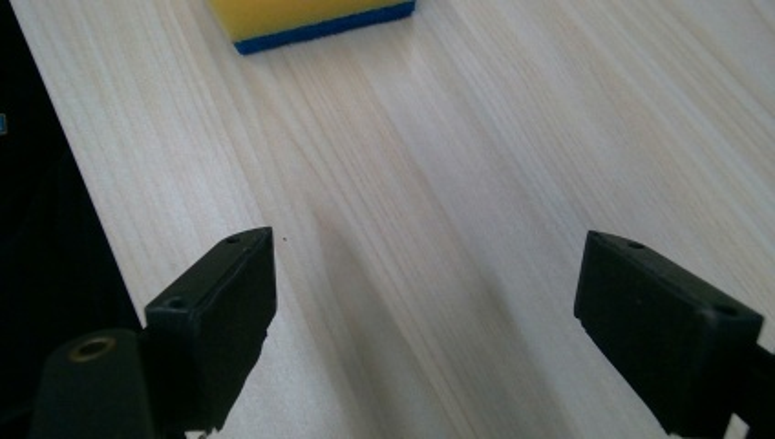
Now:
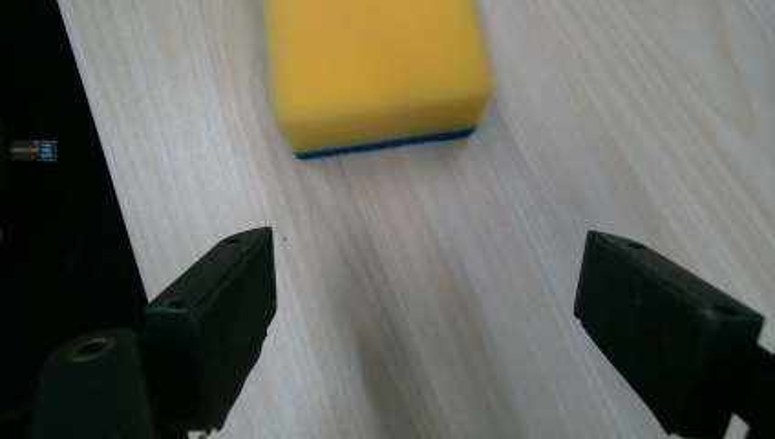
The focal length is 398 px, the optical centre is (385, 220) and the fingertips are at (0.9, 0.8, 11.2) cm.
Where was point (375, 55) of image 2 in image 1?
out of view
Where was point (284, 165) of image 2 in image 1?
[226, 63]
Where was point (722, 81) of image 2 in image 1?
out of view
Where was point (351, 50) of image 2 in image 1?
out of view
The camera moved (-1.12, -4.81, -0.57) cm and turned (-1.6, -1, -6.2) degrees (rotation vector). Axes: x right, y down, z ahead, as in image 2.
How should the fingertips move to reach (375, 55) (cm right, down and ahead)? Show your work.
Same point in image 1: out of view, so can't triangulate
Depth by eye ≈ 12.4 cm
Right of the camera = (x - centre x) * depth / focal length = (375 - 385) * 12.4 / 398 = -0.3 cm
Down from the camera = (y - centre y) * depth / focal length = (55 - 220) * 12.4 / 398 = -5.1 cm
Offset = (right, down, depth) - fingertips = (-0.3, -5.1, 12.4) - (0.9, 0.8, 11.2) = (-1.2, -5.9, 1.2) cm
Between the fingers? no
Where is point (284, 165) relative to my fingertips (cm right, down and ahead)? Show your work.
Same point in image 1: (226, 63)
Lens distortion: small
With the camera's turn undone = (226, 63) rotated by (1.6, 1, 6.2) degrees = (251, 35)
Parallax in y = 35 - 165 = -130 px
Pixels from centre = 35 - 220 = -185 px
Depth = (focal length * move down - pixels from centre * move ahead) / parallax = (398 * (-4.81) - (-185) * (-0.57)) / (-130) = (-1914.38 - 105.45) / (-130) = -2019.83 / (-130) = 15.5 cm
Right of the camera = (x - centre x) * depth / focal length = (284 - 385) * 15.5 / 398 = -3.9 cm
Down from the camera = (y - centre y) * depth / focal length = (165 - 220) * 15.5 / 398 = -2.1 cm
Offset = (right, down, depth) - fingertips = (-3.9, -2.1, 15.5) - (0.9, 0.8, 11.2) = (-4.8, -2.9, 4.3) cm
Between the fingers? no
